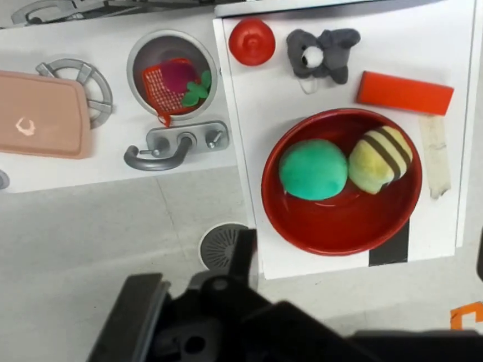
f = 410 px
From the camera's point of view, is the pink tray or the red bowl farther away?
the pink tray
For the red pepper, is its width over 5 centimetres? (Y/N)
N
